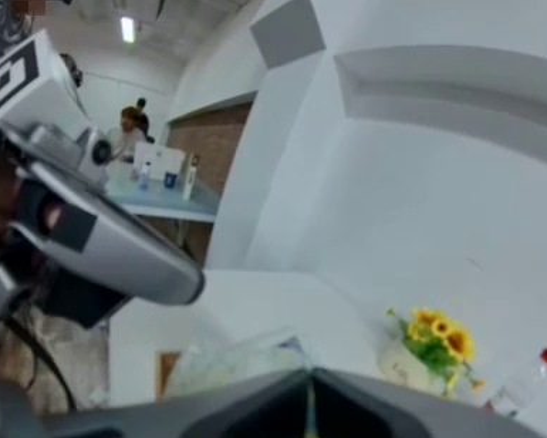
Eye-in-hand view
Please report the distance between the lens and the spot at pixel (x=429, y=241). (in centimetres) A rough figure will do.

44 centimetres.

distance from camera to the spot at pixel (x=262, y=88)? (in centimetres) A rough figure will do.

92 centimetres.

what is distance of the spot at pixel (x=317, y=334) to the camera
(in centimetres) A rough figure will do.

40 centimetres.

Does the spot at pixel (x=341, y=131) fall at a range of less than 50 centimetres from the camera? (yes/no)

No.

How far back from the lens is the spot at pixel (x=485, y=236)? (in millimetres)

338 millimetres.

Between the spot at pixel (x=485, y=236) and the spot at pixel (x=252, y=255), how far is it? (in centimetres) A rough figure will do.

69 centimetres.

